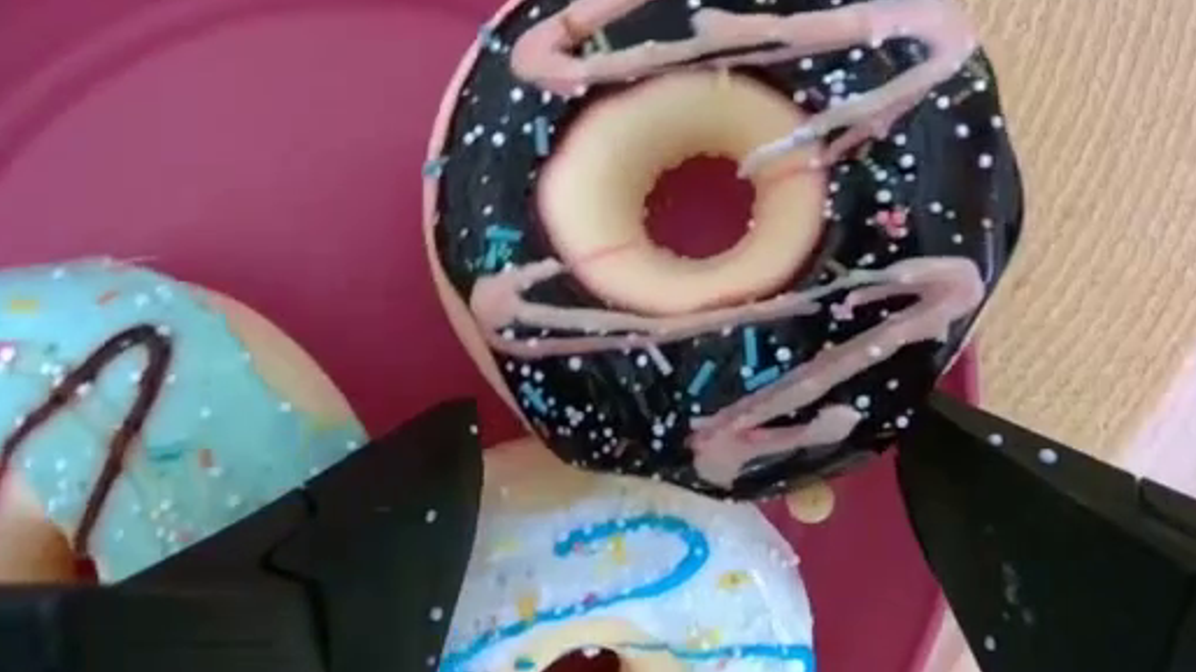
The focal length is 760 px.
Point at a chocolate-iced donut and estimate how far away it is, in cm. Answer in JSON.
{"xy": [729, 38], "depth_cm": 8.7}
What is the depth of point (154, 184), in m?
0.112
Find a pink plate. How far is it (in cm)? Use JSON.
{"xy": [175, 24], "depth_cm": 11.1}
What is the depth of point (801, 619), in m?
0.113
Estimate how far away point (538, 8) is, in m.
0.095
